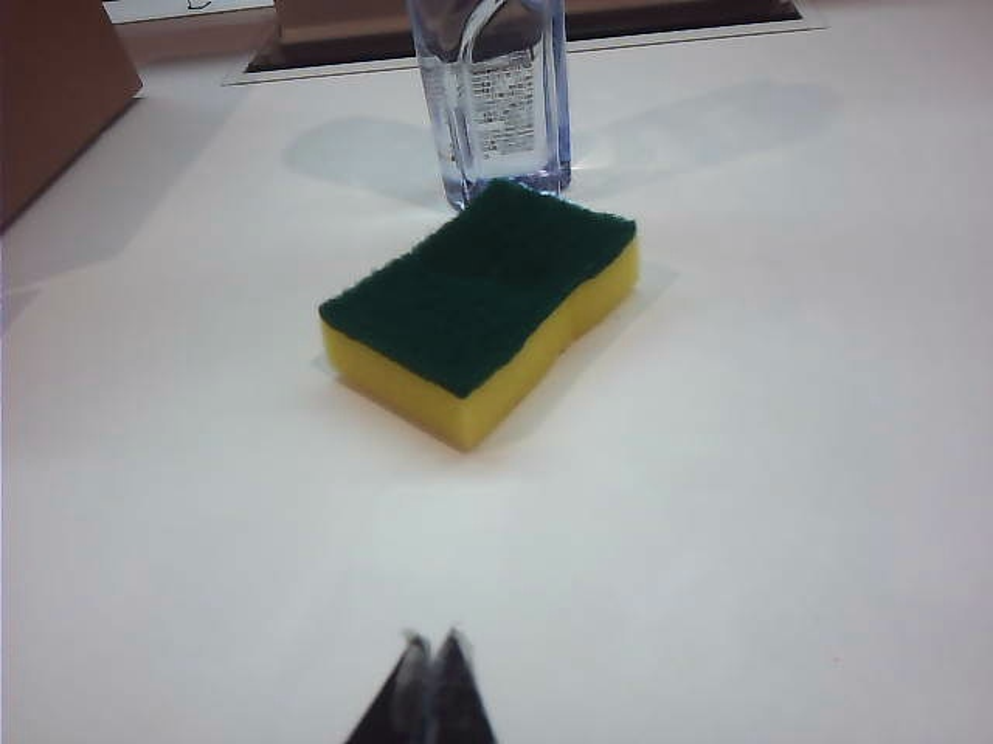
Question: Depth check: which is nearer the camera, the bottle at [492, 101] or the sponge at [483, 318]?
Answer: Of the two, the bottle at [492, 101] and the sponge at [483, 318], the one nearest the camera is the sponge.

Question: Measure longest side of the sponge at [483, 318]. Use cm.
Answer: The actual length of the sponge at [483, 318] is close to 10.8 cm.

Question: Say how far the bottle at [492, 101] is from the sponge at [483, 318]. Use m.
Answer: The straight-line distance between the bottle at [492, 101] and the sponge at [483, 318] is 0.106 m.

